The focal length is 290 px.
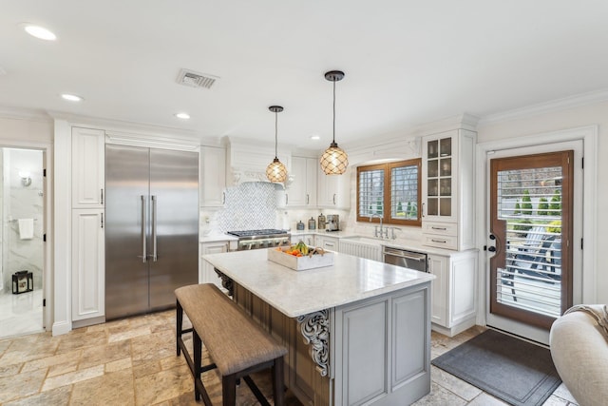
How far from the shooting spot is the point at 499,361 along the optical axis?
2.73 meters

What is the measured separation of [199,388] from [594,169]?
389 cm

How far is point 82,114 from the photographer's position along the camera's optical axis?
10.8 feet

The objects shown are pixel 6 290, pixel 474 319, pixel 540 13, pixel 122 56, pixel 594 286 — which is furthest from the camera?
pixel 6 290

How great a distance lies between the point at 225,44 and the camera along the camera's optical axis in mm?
1837

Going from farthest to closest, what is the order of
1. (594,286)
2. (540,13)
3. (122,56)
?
(594,286)
(122,56)
(540,13)

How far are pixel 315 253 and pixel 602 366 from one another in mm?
1787

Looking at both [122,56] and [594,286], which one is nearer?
[122,56]

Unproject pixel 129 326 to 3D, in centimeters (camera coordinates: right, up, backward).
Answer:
(-210, -149, -350)

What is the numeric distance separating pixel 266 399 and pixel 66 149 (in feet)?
11.2

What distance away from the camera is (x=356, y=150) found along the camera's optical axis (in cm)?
477

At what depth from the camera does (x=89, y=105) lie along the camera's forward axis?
9.76ft

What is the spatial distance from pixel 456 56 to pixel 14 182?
247 inches

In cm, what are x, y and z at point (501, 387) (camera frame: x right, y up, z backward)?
(160, -150, -236)

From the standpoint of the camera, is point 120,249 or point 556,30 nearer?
point 556,30

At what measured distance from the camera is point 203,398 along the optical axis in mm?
2029

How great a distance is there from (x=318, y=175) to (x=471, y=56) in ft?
12.6

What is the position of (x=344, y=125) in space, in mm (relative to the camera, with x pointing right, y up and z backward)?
(519, 1001, -3738)

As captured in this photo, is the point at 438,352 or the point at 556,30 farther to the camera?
the point at 438,352

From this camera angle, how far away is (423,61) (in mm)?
2039

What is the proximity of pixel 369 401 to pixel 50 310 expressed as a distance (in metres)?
3.66

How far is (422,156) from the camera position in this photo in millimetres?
3809

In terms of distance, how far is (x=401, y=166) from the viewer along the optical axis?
4.40 m
